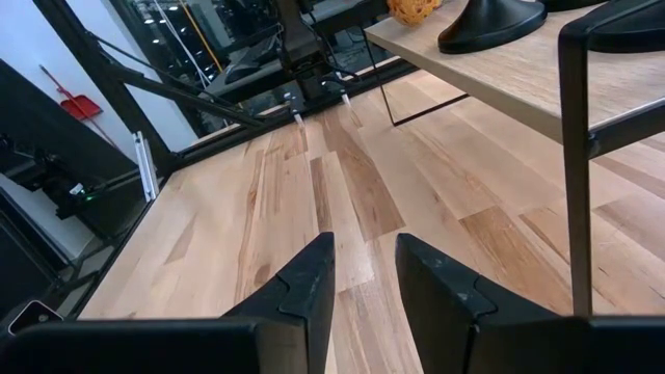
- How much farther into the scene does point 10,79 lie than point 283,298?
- roughly 223.9 cm
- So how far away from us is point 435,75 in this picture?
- roughly 23.8 cm
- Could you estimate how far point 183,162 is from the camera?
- roughly 75.8 cm
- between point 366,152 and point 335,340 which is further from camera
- point 366,152
